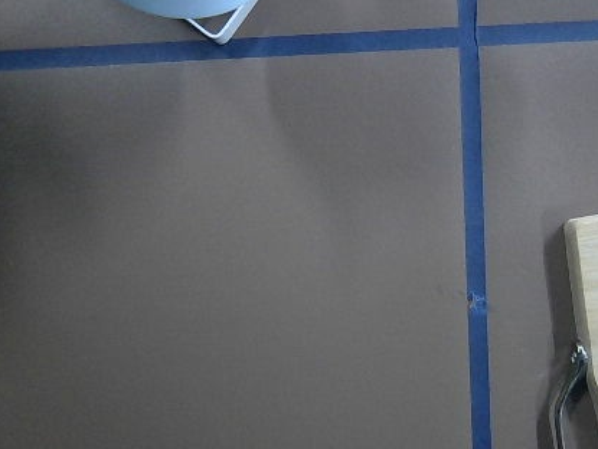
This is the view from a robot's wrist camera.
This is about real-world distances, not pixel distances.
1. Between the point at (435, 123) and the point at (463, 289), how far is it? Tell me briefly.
The distance is about 86 millimetres.
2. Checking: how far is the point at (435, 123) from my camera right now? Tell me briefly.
About 335 millimetres.
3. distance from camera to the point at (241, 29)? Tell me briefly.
Approximately 344 millimetres.
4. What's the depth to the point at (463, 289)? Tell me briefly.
It's 336 millimetres away.
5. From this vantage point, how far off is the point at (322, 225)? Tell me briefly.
About 342 millimetres from the camera.
